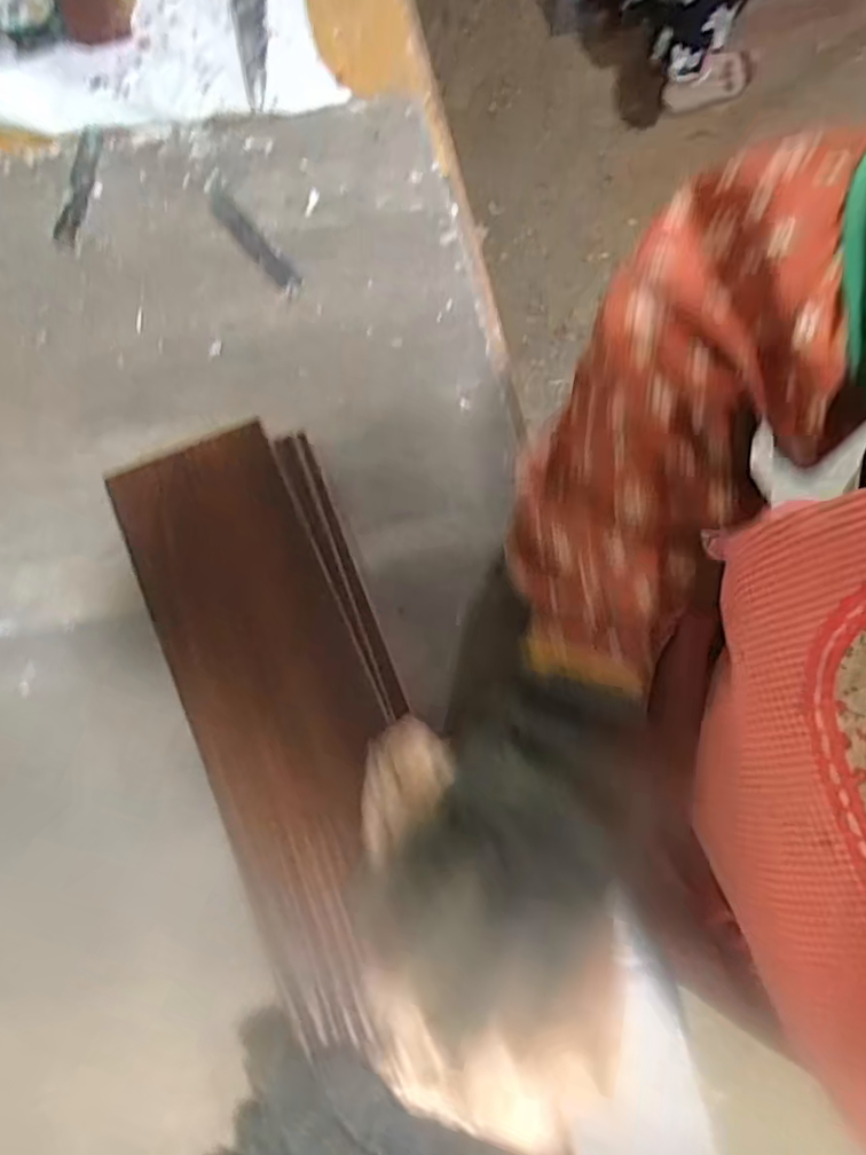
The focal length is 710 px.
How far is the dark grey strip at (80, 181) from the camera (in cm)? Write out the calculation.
Edges: (96, 130), (63, 245)
Real size: about 8.1 cm
Size in the image = sqrt((96 - 63)^2 + (245 - 130)^2) = 120 px
Depth = focal length * real size / size in the image = 710 * 8.1 / 120 = 47.9 cm
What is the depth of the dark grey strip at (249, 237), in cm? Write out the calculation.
Edges: (209, 191), (296, 288)
Real size: about 8.5 cm
Size in the image = sqrt((296 - 209)^2 + (288 - 191)^2) = 130 px
Depth = focal length * real size / size in the image = 710 * 8.5 / 130 = 46.4 cm
